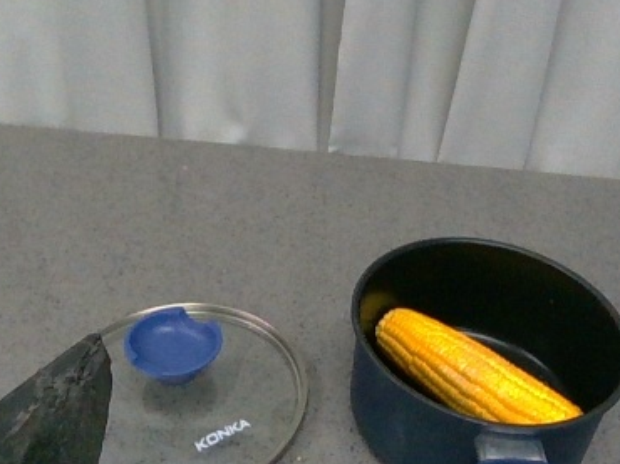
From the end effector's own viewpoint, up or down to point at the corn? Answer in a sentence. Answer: Go down to aim at the corn.
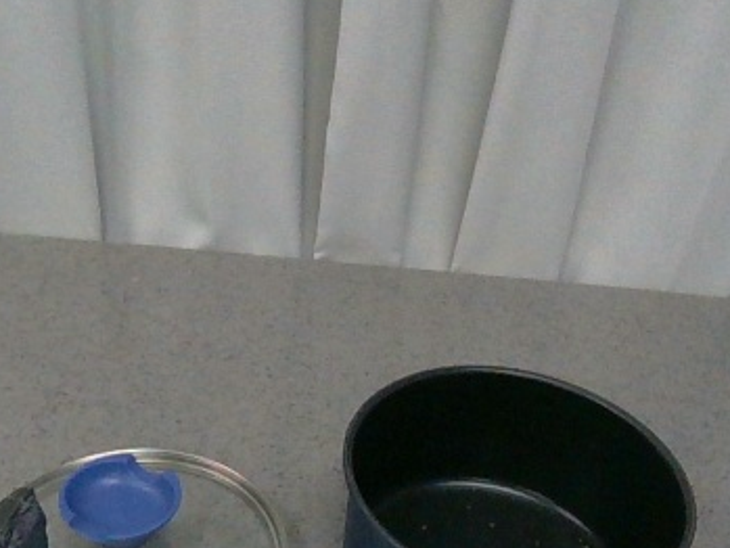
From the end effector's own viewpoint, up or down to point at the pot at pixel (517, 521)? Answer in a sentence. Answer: Go down to aim at the pot.
